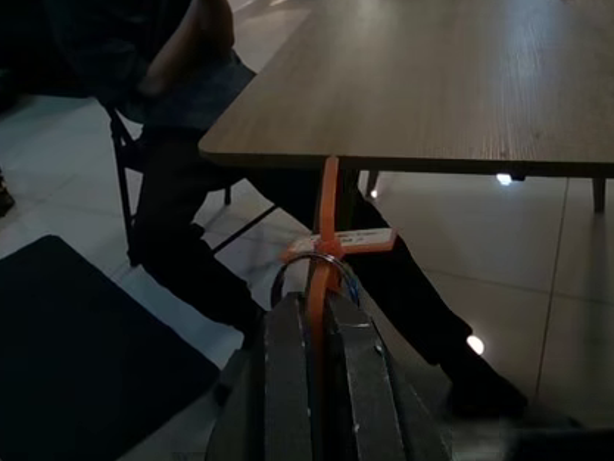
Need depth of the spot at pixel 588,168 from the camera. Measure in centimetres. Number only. 58
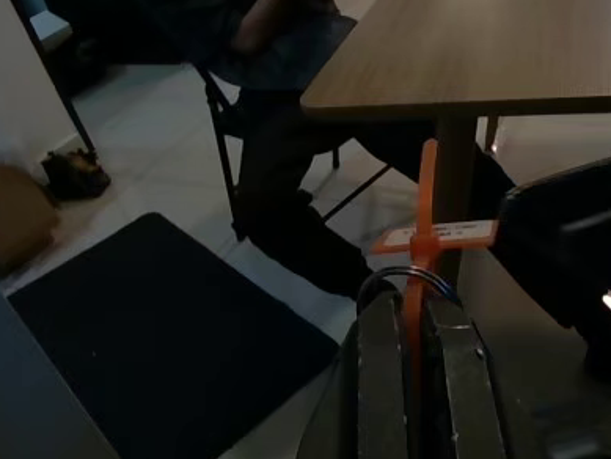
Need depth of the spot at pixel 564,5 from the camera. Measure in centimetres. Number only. 72
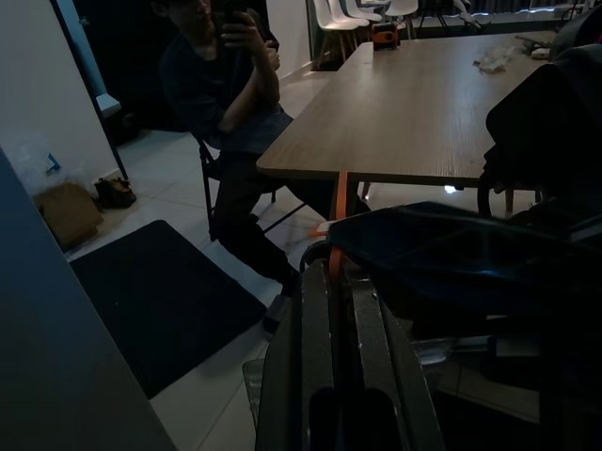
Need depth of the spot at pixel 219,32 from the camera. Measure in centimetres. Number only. 129
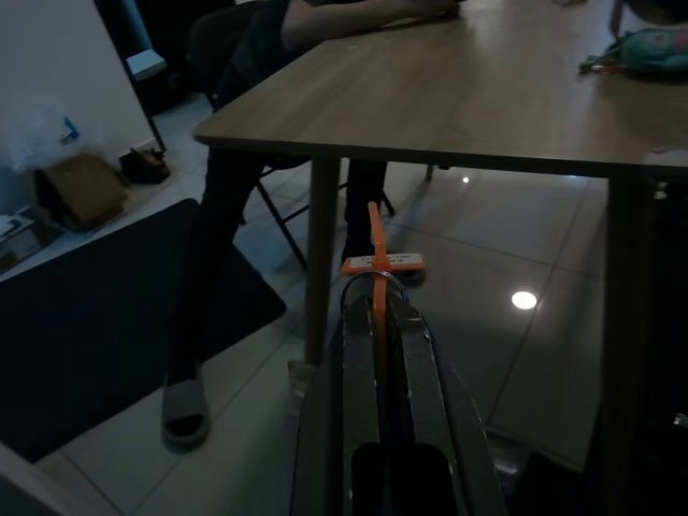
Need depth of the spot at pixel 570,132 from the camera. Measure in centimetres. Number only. 44
